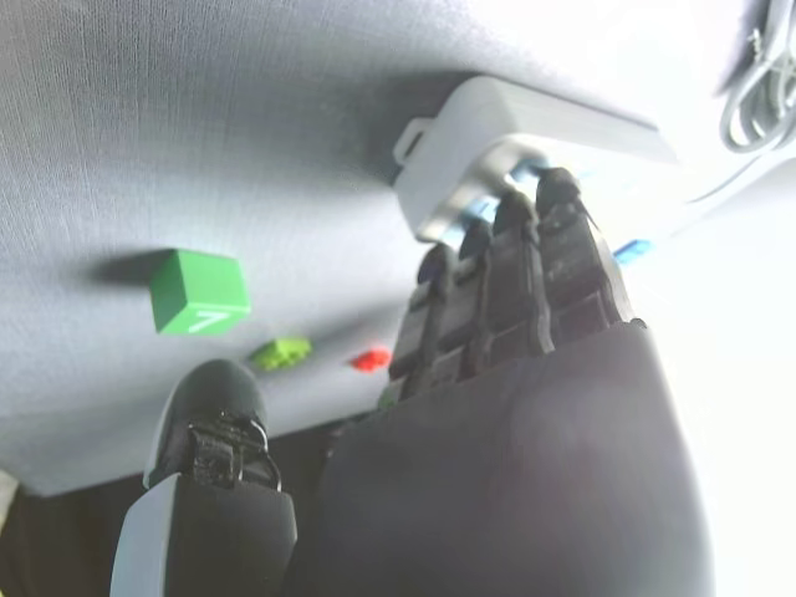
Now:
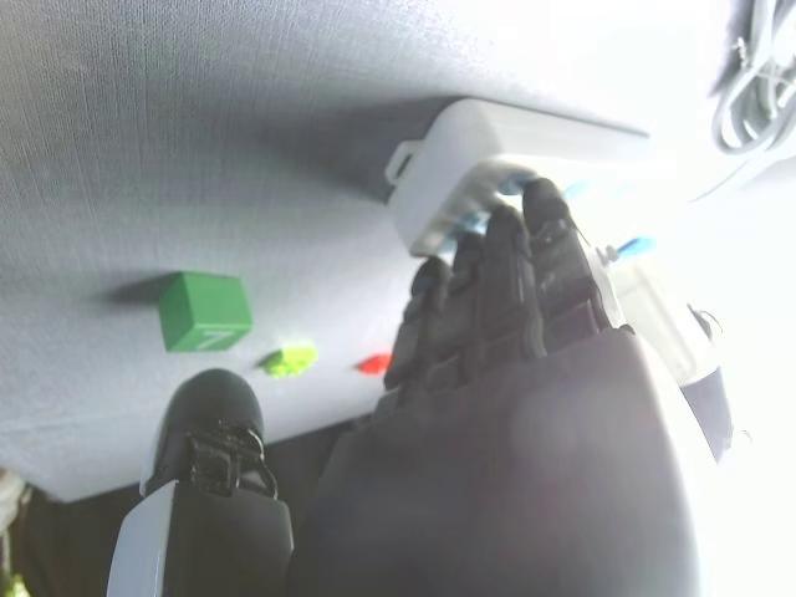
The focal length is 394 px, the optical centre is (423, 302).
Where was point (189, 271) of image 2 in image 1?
[184, 249]
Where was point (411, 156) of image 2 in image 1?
[421, 134]
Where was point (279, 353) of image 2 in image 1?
[273, 343]
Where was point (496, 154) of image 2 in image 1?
[511, 134]
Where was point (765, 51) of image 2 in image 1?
[781, 43]
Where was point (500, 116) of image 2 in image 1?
[515, 95]
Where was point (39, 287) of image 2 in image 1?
[23, 258]
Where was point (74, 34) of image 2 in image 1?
out of view
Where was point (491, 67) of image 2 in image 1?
[509, 43]
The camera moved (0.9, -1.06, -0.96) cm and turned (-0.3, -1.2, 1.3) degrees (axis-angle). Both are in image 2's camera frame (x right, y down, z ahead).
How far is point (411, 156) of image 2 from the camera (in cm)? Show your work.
Same point in image 1: (421, 134)
Lens distortion: small
With the camera's turn undone = (421, 134) rotated by (0.3, 1.2, -1.3) degrees = (425, 132)
Disparity in y = 132 − 156 = -24 px
Pixels from centre = 132 − 302 = -170 px
Depth = (focal length × move down − pixels from centre × move ahead) ÷ disparity = (394 × (-1.06) − (-170) × (-0.96)) ÷ (-24) = (-417.64 − 163.2) ÷ (-24) = -580.84 ÷ (-24) = 24.2 cm
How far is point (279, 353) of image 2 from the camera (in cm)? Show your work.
Same point in image 1: (273, 343)
Lens distortion: small
With the camera's turn undone = (273, 343) rotated by (0.3, 1.2, -1.3) degrees = (283, 344)
Disparity in y = 344 − 353 = -9 px, too small to triangulate
Estimated depth ≈ 43.3 cm
